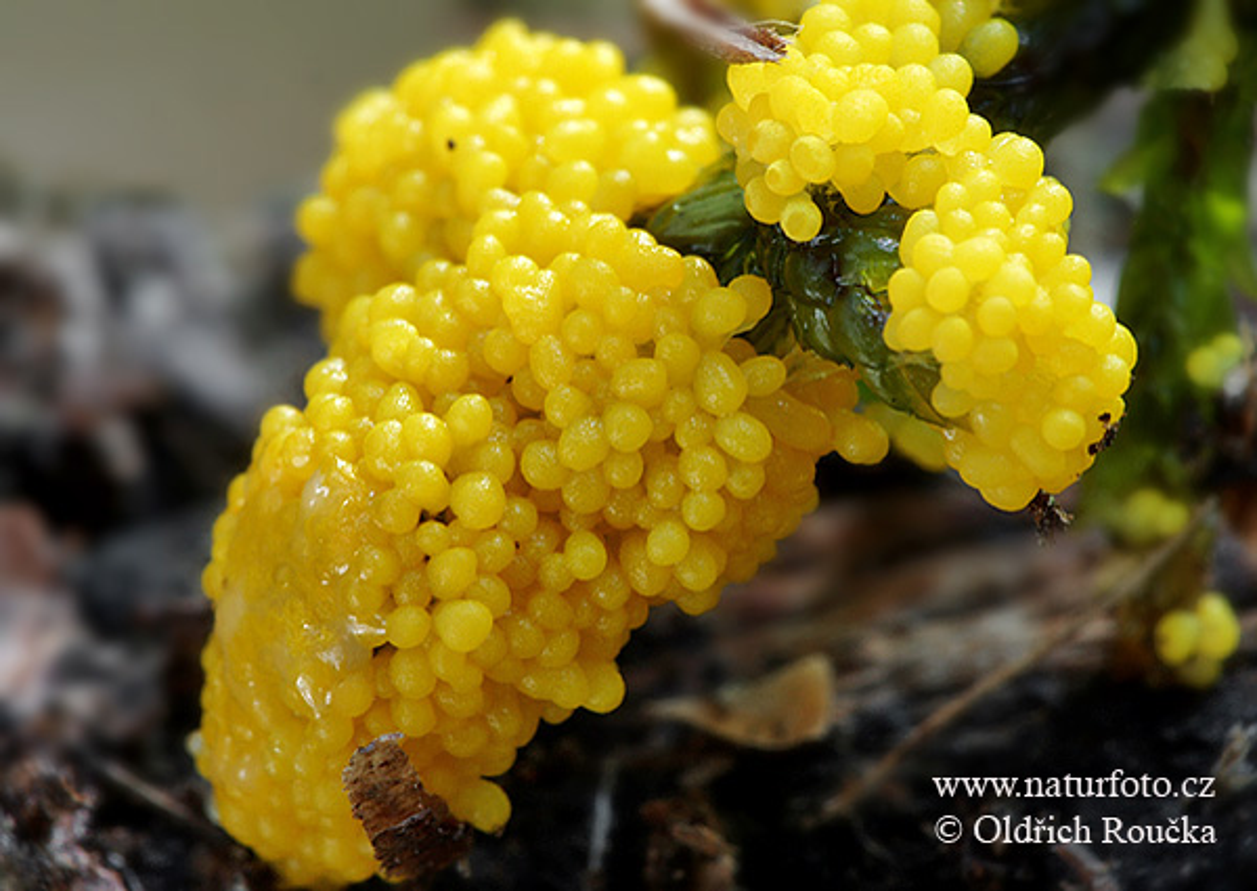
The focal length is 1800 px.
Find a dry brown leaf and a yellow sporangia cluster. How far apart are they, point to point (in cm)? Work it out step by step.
Dry brown leaf: at (765, 707), depth ≈ 4.4 cm
Yellow sporangia cluster: at (493, 514), depth ≈ 3.4 cm
Offset across the image ≈ 0.8 cm
Depth offset = 4.4 − 3.4 = 1.0 cm
Distance = √(offset across the image² + depth offset²) = √(0.8² + 1.0²) = 1.3 cm
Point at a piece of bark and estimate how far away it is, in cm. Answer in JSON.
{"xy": [403, 812], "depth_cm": 3.5}
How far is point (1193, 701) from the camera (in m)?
0.042
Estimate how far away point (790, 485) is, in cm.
3.5
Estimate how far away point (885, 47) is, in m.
0.034
